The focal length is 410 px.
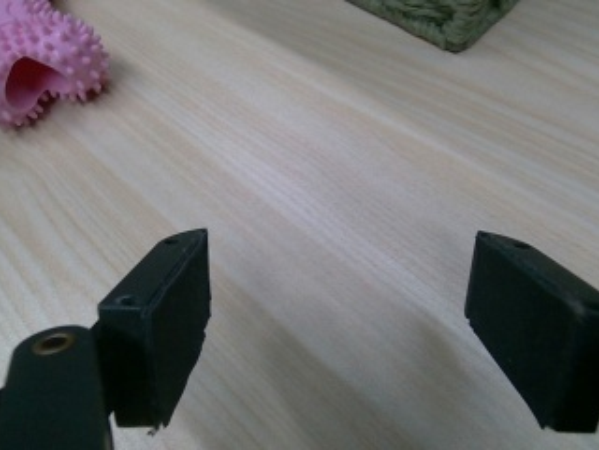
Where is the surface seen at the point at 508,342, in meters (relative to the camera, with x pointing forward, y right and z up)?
(0.080, 0.041, -0.023)

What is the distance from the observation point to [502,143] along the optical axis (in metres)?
0.147

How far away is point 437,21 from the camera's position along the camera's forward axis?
16.4 centimetres

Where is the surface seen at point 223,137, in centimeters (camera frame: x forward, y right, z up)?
(15.9, -3.0, 3.4)

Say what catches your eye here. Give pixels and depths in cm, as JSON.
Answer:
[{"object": "bone", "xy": [25, 60], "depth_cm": 15.7}]

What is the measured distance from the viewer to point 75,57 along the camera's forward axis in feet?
0.501

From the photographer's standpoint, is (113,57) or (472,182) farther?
(113,57)

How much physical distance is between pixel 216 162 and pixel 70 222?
0.186ft

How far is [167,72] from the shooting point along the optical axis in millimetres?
179

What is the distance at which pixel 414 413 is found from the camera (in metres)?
0.109

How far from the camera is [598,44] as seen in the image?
0.165 meters

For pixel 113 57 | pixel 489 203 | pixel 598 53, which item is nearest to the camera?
pixel 489 203

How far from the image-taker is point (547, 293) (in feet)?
0.227

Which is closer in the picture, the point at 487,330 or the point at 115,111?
the point at 487,330

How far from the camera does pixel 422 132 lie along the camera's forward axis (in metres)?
0.152

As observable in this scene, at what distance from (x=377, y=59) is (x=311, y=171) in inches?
2.46

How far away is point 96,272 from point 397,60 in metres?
0.142
